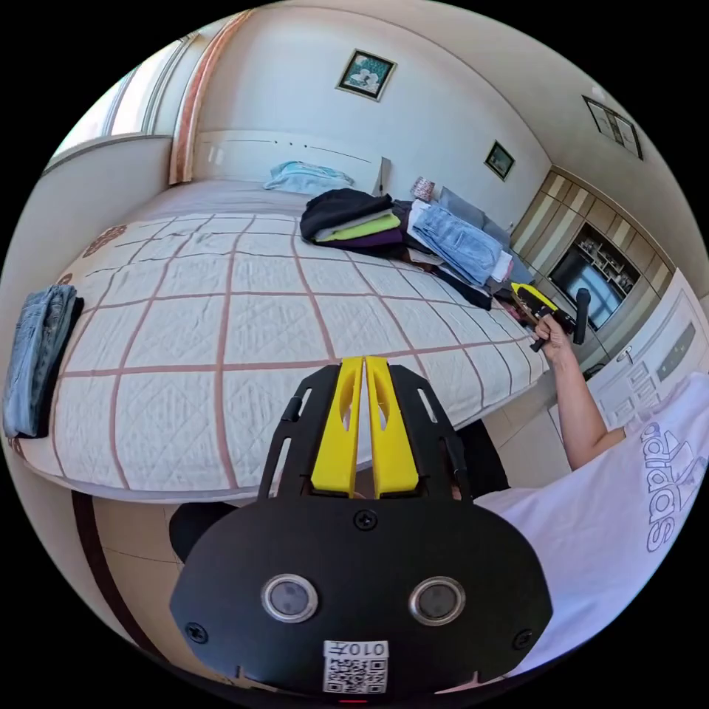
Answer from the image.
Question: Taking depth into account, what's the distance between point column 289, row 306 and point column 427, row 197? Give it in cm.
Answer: I'd say 255.3 centimetres.

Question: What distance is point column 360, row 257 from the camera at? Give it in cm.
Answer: Looks like 69.6 centimetres.

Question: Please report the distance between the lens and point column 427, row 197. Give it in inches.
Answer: About 75.2 inches.

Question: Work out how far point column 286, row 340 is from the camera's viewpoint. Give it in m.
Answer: I'd estimate 0.354 metres.

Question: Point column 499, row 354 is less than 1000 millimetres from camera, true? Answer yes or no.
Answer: Yes.

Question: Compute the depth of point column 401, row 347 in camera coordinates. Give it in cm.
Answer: Estimated at 44.2 centimetres.

